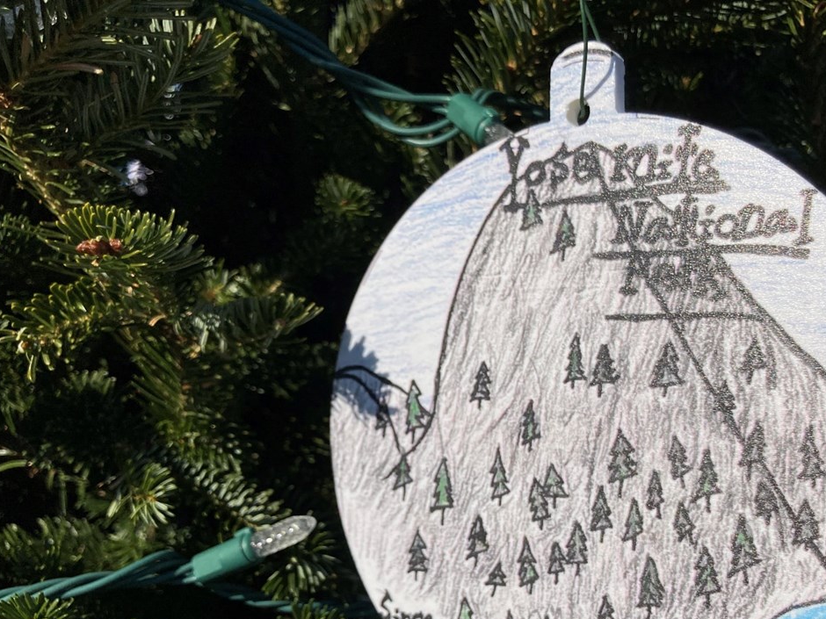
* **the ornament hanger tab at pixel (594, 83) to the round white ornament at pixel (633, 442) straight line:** 7.1 cm
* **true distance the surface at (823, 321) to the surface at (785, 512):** 3.6 cm
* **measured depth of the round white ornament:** 27.0 cm
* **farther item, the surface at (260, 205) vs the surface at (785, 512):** the surface at (260, 205)
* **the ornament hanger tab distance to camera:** 27.5 cm
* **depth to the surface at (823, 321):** 25.9 cm
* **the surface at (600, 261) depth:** 27.1 cm
